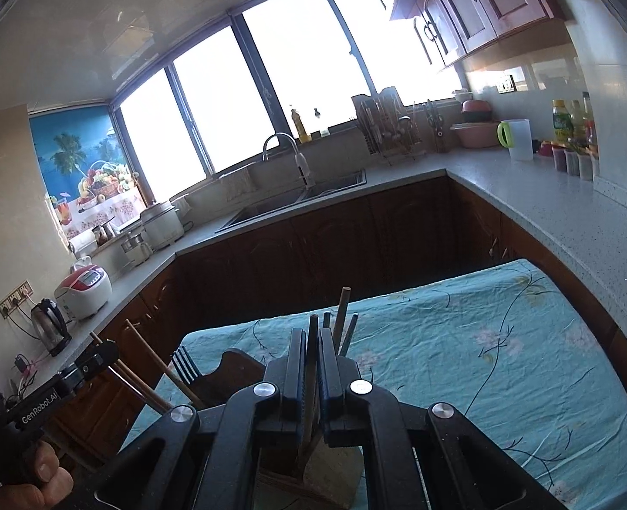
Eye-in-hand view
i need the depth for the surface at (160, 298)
1.18 m

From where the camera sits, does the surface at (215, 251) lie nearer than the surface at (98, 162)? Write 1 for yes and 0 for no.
1

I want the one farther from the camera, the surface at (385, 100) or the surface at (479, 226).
The surface at (385, 100)

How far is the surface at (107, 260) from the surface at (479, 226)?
1.99 m

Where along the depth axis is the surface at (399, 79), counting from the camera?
1.40 m

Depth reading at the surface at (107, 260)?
1.38 m

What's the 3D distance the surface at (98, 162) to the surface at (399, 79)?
2.27 m

